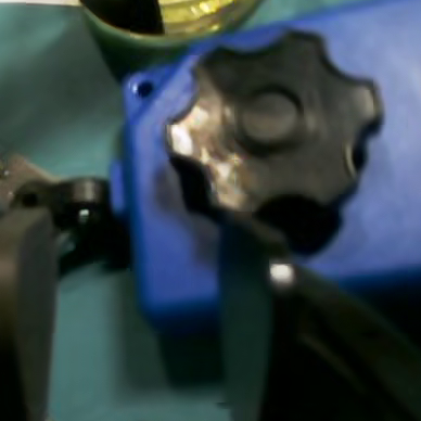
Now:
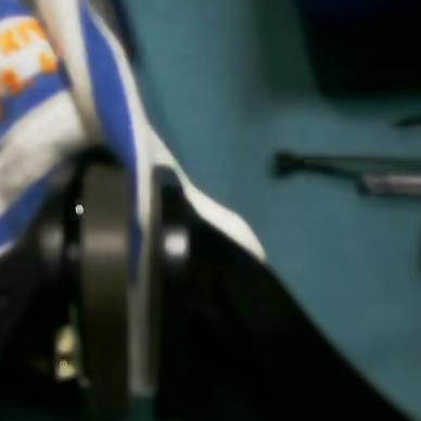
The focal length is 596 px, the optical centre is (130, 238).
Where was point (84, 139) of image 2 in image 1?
out of view
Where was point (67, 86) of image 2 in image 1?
out of view
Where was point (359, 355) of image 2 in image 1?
out of view
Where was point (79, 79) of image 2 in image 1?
out of view
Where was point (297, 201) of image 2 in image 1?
out of view
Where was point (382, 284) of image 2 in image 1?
out of view
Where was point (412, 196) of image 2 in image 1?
out of view
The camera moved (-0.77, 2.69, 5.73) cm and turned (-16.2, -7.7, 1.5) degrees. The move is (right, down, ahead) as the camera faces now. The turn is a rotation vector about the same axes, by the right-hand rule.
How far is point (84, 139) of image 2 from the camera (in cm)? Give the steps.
In image 1: out of view, so can't triangulate
Depth by eye ≈ 12.2 cm
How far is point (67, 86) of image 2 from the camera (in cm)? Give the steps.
In image 1: out of view, so can't triangulate
Depth by eye ≈ 12.3 cm
